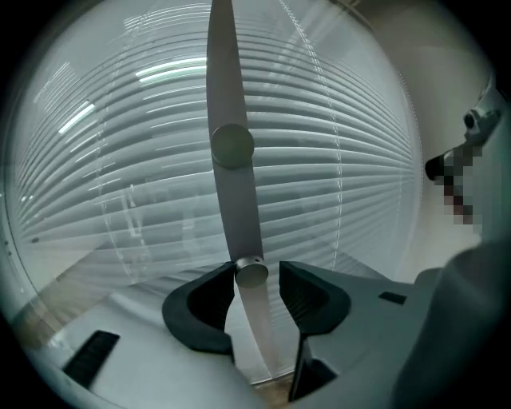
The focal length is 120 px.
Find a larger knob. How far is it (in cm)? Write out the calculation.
Location: (232, 145)
Edges: (211, 146), (253, 146)
Apparent size = 253 - 211 = 42 px
Actual size: about 2.8 cm
Distance from the camera = focal length * actual size / apparent size = 120 * 2.8 / 42 = 8.0 cm
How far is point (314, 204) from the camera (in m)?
0.171
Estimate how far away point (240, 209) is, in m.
0.098
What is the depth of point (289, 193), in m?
0.156
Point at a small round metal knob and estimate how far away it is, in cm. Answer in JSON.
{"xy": [253, 275], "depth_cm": 9.6}
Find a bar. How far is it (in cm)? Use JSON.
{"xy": [227, 96], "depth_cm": 9.6}
